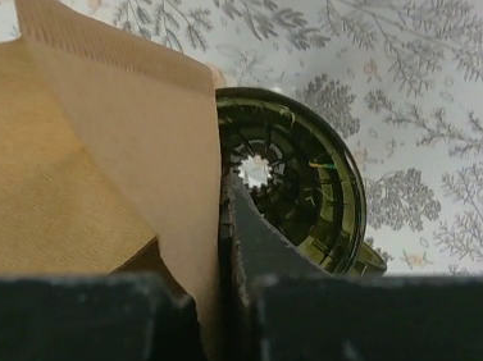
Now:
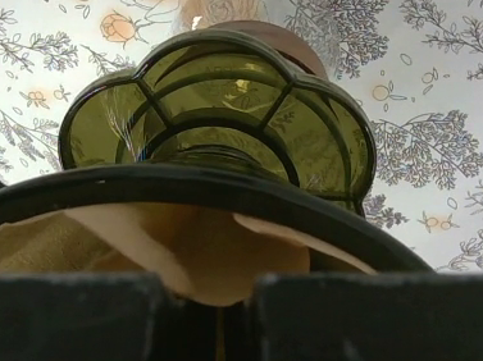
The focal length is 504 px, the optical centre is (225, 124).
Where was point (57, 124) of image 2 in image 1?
hidden
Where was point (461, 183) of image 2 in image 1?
[427, 225]
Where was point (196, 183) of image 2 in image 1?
moved
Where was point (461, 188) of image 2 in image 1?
[428, 230]
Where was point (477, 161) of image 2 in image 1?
[435, 207]
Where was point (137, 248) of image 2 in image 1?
moved
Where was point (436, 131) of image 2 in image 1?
[401, 184]
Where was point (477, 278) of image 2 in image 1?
on the gripper
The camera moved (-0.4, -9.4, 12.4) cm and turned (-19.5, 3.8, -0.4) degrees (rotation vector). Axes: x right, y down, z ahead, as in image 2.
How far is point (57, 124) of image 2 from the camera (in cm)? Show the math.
Match in image 1: hidden, so can't triangulate
Estimated depth ≈ 30.9 cm
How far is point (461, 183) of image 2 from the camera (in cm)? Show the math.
Match in image 1: (427, 225)
Lens distortion: small
Without the rotation = (427, 225) rotated by (19.5, -3.8, 0.4) degrees = (387, 53)
Disparity in y = 53 − 183 = -130 px
Pixels from centre = 53 − 124 = -71 px
Depth = (focal length × move down − pixels from centre × move ahead) ÷ disparity = (504 × (-9.4) − (-71) × 12.4) ÷ (-130) = (-4737.6 − (-880.4)) ÷ (-130) = -3857.2 ÷ (-130) = 29.7 cm
